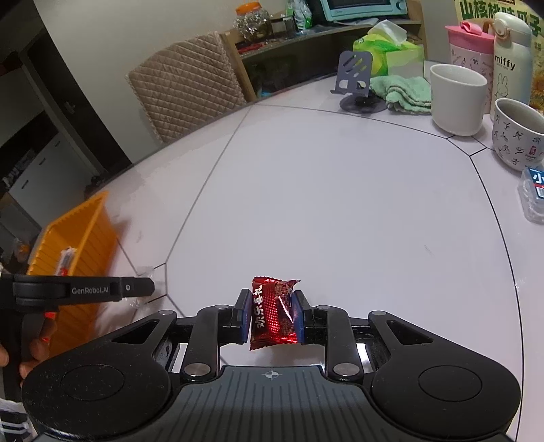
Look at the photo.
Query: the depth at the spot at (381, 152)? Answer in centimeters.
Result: 28.9 cm
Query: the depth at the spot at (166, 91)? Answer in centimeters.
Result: 89.1 cm
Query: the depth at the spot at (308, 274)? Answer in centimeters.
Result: 22.2 cm
